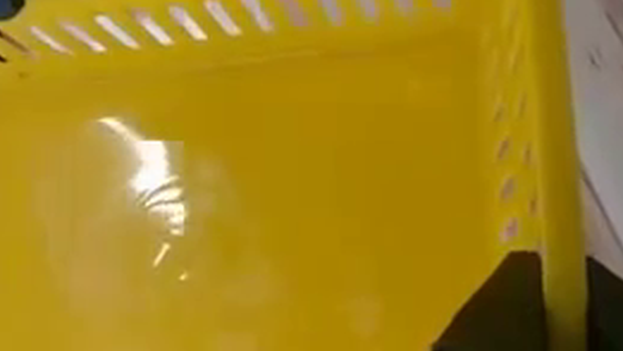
**What is the depth value of the surface at (538, 149)? [centimetres]**
Approx. 9.1 centimeters.

**Tell me which of the surface at (602, 204) and the surface at (409, 72) sits nearer to the lens.**
The surface at (409, 72).

**What is the Euclidean distance between the surface at (409, 72) and the surface at (361, 299)? [centimetres]**
Approx. 5.0 centimeters.

